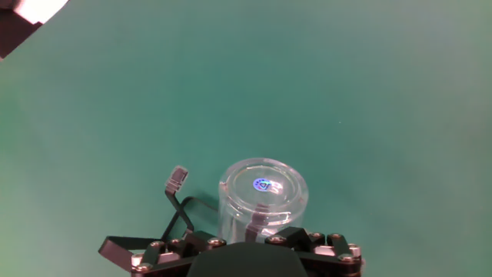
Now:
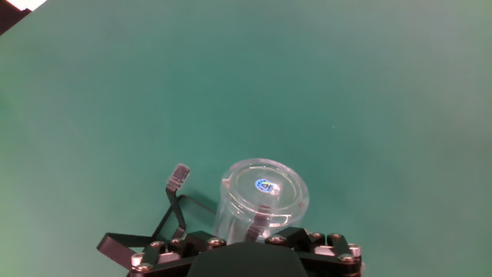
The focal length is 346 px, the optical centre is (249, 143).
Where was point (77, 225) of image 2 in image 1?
[90, 229]
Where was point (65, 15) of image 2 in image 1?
[73, 26]
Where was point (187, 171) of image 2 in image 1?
[185, 173]
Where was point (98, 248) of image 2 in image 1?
[99, 251]
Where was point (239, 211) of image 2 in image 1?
[238, 212]
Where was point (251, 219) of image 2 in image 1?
[250, 219]
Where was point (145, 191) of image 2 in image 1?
[154, 194]
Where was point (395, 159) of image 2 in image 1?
[403, 153]
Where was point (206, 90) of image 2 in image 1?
[210, 92]
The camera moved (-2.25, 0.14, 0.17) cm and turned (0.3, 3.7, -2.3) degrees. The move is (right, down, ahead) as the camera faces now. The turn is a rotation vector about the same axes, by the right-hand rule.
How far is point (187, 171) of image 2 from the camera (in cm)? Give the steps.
In image 1: (185, 173)
Lens distortion: small
With the camera's turn undone = (185, 173) rotated by (-0.3, -3.7, 2.3) degrees = (160, 172)
Disparity in x = 160 − 187 = -27 px
Pixels from centre = 160 − 249 = -89 px
Depth = (focal length × move right − pixels from centre × move ahead) / disparity = (346 × (-2.25) − (-89) × 0.17) / (-27) = (-778.5 − (-15.13)) / (-27) = -763.37 / (-27) = 28.3 cm
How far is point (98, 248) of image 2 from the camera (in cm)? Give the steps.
In image 1: (99, 251)
Lens distortion: small
With the camera's turn undone = (99, 251) rotated by (-0.3, -3.7, 2.3) degrees = (67, 250)
Disparity in x = 67 − 98 = -31 px
Pixels from centre = 67 − 249 = -182 px
Depth = (focal length × move right − pixels from centre × move ahead) / disparity = (346 × (-2.25) − (-182) × 0.17) / (-31) = (-778.5 − (-30.94)) / (-31) = -747.56 / (-31) = 24.1 cm
